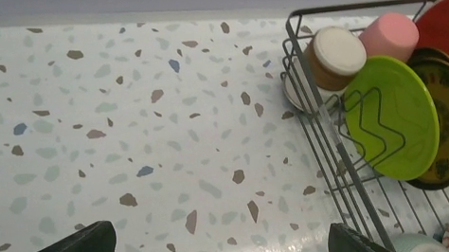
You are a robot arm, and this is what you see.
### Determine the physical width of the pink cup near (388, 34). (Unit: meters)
About 0.06m.

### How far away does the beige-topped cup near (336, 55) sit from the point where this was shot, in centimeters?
About 41cm.

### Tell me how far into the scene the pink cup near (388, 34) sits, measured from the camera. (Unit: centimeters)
About 42cm.

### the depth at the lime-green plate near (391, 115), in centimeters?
About 43cm.

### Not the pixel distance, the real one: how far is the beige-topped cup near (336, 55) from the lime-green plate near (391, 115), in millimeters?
About 97mm.

